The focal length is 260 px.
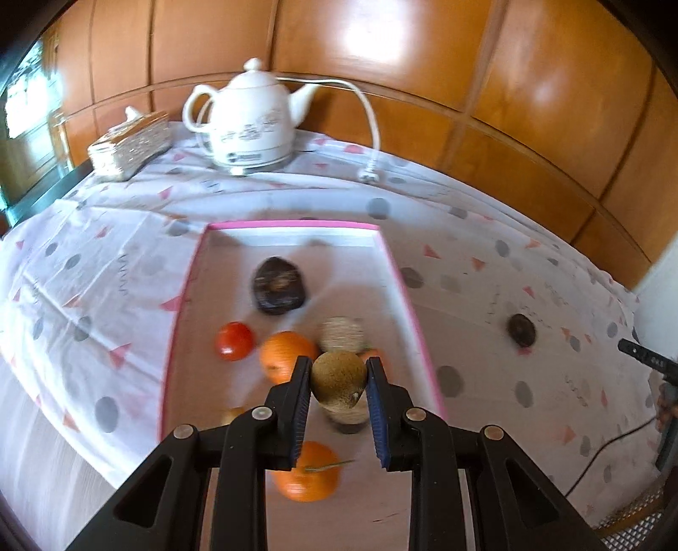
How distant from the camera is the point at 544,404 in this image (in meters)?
0.21

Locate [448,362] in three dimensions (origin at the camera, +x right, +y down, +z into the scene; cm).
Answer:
(10.3, 6.3, 22.2)

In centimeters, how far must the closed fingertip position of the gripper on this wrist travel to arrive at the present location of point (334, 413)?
4.9

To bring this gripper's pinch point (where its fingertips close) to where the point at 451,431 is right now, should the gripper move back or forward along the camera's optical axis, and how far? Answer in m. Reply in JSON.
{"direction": "back", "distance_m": 0.064}

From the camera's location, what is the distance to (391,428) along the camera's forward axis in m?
0.07

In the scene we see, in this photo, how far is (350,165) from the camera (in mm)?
438

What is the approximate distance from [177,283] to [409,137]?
455 mm

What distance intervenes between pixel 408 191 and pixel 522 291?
24.9 centimetres

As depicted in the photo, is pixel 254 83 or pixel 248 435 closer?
pixel 248 435

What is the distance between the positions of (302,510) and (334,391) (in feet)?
0.36

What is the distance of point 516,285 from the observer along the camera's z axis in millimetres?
326

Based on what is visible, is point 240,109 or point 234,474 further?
point 240,109

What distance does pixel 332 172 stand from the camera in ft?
1.35

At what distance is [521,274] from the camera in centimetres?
34.7

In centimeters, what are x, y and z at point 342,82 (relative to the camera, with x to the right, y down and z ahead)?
(1.0, -36.7, 33.7)

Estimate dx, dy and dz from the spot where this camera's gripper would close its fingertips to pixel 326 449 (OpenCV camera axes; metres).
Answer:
(-0.006, 0.059, 0.009)

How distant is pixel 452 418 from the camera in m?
0.19

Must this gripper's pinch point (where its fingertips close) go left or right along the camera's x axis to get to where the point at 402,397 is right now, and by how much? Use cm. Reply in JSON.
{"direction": "right", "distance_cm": 2.3}

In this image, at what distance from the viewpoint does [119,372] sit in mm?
158

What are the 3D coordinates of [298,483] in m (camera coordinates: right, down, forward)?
(-0.021, 0.104, 0.116)

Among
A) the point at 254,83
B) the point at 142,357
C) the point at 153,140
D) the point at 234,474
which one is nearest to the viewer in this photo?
the point at 234,474

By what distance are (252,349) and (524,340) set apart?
0.28 m

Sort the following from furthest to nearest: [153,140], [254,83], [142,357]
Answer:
[153,140], [254,83], [142,357]

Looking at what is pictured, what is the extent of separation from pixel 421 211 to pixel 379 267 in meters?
0.14

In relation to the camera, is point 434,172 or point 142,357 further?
point 434,172

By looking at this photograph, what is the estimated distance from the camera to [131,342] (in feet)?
0.58

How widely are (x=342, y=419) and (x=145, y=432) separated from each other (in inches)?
6.00
